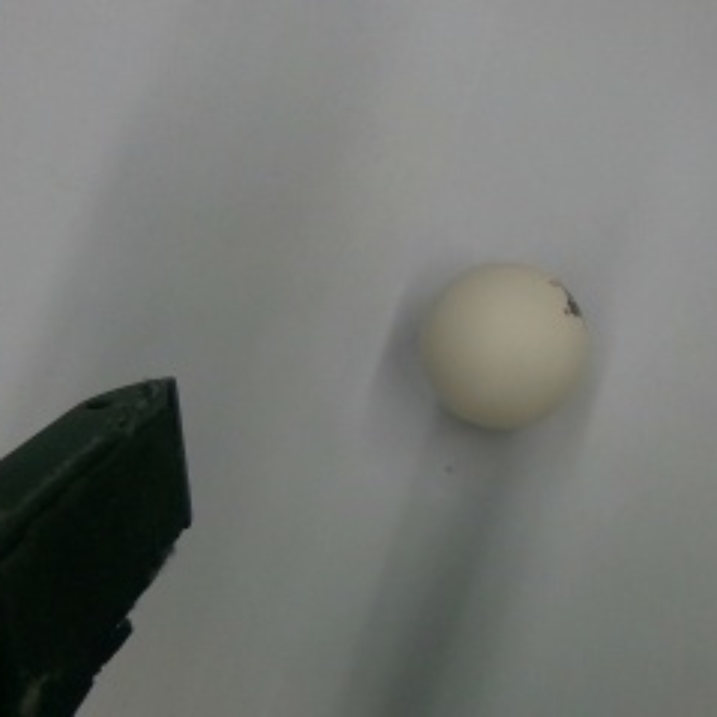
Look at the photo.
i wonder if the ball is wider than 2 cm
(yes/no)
Yes
